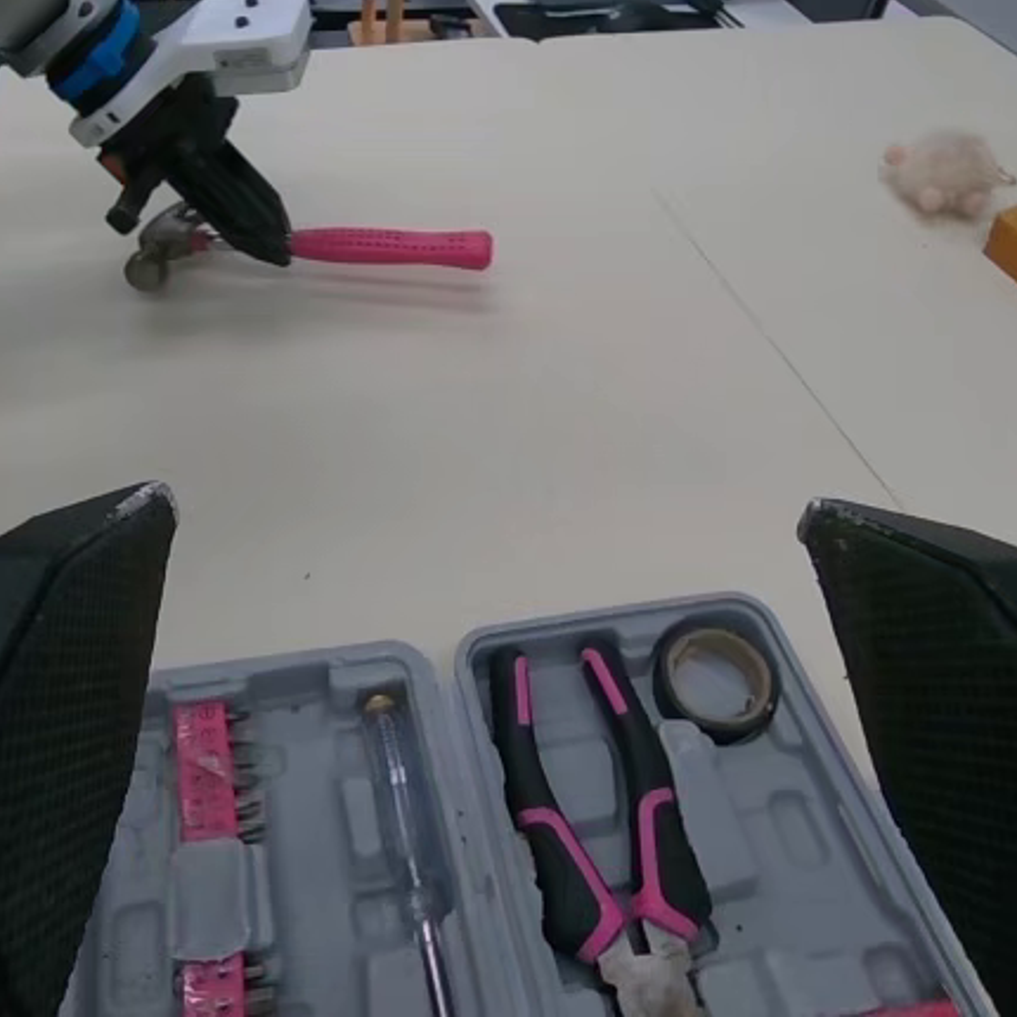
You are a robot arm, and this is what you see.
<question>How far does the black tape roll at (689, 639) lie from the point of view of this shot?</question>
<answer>It's 326 millimeters away.</answer>
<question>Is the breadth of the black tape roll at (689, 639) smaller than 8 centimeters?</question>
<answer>yes</answer>
